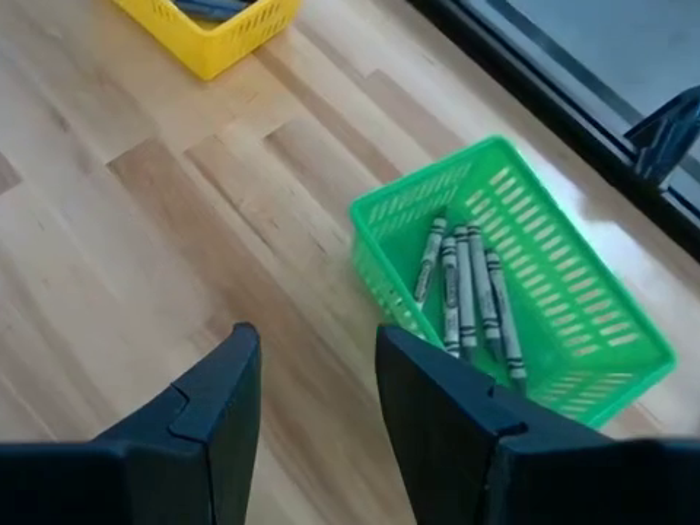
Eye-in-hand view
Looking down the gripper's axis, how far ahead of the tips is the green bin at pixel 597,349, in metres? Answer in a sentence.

The remaining forward travel before the fingers are even with the green bin at pixel 597,349 is 0.140 m.

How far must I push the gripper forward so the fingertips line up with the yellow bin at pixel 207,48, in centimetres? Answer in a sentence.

To be level with the yellow bin at pixel 207,48, the gripper must still advance 21.5 cm.

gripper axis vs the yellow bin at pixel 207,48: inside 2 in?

No.

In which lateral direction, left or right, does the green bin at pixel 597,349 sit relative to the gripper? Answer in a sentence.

To reach the green bin at pixel 597,349, the hand has to go right.

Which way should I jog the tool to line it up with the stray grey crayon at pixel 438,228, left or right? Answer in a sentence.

To bring the tool in line with the stray grey crayon at pixel 438,228, nudge it right.

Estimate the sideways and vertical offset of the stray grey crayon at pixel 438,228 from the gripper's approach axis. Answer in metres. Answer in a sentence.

To center the stray grey crayon at pixel 438,228 on the tool axis, the gripper moves 0.089 m right and 0.029 m down.

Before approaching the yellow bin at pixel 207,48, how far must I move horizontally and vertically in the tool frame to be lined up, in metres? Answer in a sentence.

To line the gripper up with the yellow bin at pixel 207,48 in its own frame, it should move 0.055 m left and 0.077 m up.

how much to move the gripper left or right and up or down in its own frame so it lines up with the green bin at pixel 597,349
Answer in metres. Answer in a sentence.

The in-plane displacement from the gripper axis to the green bin at pixel 597,349 amounts to 0.171 m right and 0.086 m down.

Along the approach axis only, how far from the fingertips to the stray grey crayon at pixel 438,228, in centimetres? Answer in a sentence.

To be level with the stray grey crayon at pixel 438,228, the gripper must still advance 19.3 cm.

